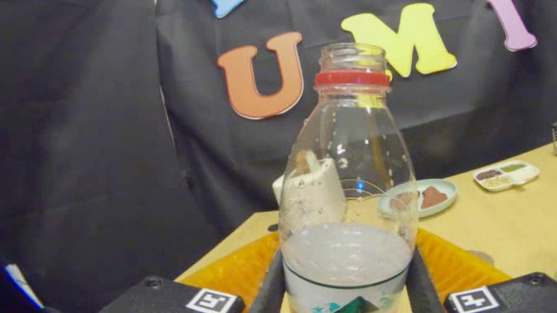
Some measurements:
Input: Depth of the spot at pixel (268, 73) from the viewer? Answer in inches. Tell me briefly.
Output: It's roughly 35.7 inches from the lens.
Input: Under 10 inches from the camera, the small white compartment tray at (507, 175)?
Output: no
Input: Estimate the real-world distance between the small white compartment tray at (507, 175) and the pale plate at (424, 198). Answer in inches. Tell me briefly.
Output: Somewhere around 9.7 inches.
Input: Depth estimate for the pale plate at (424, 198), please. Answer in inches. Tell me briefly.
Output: Looks like 23.7 inches.
